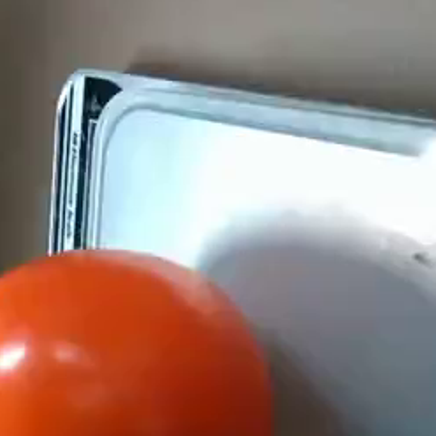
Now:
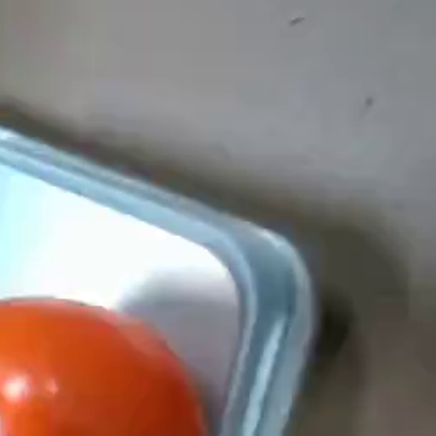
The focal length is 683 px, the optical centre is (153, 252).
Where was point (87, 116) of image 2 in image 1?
[259, 51]
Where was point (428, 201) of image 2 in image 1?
out of view
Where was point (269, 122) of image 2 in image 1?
out of view
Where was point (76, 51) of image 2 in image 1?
out of view
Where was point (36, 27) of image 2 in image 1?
out of view
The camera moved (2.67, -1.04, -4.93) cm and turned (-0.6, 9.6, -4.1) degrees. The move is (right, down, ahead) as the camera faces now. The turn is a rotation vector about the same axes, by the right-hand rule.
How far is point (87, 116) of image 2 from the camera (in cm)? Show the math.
Match in image 1: (259, 51)
Lens distortion: small
Without the rotation = (259, 51) rotated by (0.6, -9.6, 4.1) degrees = (158, 50)
Shift in x = 158 - 87 = 71 px
Pixels from centre = 158 - 153 = 5 px
Depth = (focal length · move right - pixels from centre · move ahead) / shift = (683 · 2.67 - 5 · (-4.93)) / 71 = (1823.61 - (-24.65)) / 71 = 1848.26 / 71 = 26.0 cm
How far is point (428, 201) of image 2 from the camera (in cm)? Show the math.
Match in image 1: out of view, so can't triangulate
Estimated depth ≈ 17.3 cm
